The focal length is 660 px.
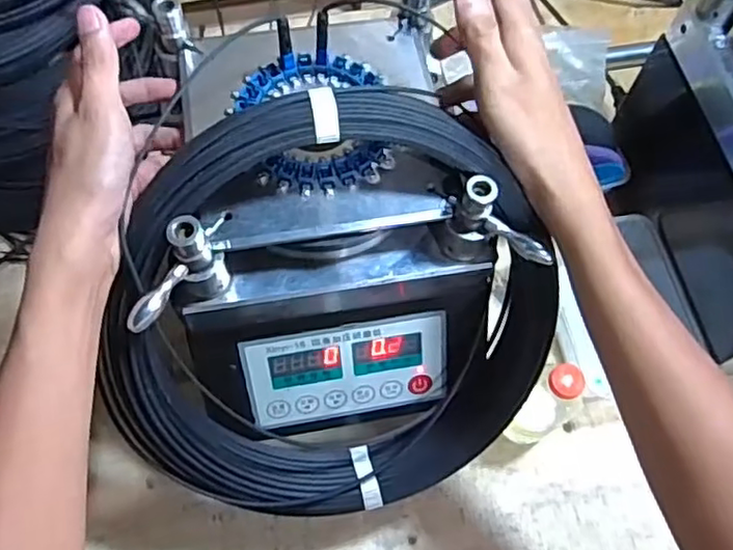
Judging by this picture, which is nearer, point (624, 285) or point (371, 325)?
point (624, 285)

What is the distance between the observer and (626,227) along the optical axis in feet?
2.149

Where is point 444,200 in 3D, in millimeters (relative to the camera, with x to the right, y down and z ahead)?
(50, -47, 417)

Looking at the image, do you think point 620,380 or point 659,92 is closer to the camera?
point 620,380

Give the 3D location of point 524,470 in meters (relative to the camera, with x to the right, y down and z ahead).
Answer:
(0.148, 0.183, 0.614)

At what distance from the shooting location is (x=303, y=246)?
41.5cm

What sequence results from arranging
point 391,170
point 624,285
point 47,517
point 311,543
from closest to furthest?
1. point 47,517
2. point 624,285
3. point 391,170
4. point 311,543

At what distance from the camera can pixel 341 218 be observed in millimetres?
412

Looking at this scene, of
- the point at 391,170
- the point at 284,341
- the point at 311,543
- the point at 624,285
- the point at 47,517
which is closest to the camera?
the point at 47,517

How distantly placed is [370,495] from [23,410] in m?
0.259

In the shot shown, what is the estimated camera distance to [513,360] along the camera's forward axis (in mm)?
495

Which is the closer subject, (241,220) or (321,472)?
(241,220)

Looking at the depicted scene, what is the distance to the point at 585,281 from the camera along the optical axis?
1.246ft

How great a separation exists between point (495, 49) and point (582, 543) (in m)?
0.447

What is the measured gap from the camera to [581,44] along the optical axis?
0.649m

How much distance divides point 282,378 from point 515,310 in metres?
0.182

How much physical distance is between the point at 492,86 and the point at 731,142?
0.896 ft

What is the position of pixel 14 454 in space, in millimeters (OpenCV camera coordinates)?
(-174, 88, 323)

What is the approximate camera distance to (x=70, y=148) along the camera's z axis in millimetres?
356

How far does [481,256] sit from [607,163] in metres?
0.269

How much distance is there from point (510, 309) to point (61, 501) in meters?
0.324

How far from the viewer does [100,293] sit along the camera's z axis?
36.6 cm

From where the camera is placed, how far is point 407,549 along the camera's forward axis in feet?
1.909
